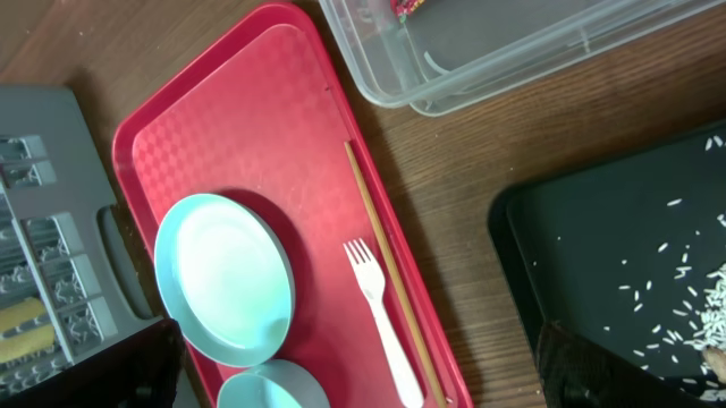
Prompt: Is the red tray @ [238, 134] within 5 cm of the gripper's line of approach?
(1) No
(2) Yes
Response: 1

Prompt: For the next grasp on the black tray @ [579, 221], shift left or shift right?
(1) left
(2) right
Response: 2

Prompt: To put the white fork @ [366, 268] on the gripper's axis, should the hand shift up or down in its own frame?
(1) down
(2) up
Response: 1

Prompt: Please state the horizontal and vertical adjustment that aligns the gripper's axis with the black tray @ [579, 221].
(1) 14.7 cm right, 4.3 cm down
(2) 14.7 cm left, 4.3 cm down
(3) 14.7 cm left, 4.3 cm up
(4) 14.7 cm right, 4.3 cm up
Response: 1

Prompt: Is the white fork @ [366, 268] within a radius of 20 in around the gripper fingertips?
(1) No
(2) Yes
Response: 2

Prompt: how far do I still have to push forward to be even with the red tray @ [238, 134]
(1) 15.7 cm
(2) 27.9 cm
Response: 2

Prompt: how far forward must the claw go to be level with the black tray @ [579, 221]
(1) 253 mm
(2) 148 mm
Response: 2

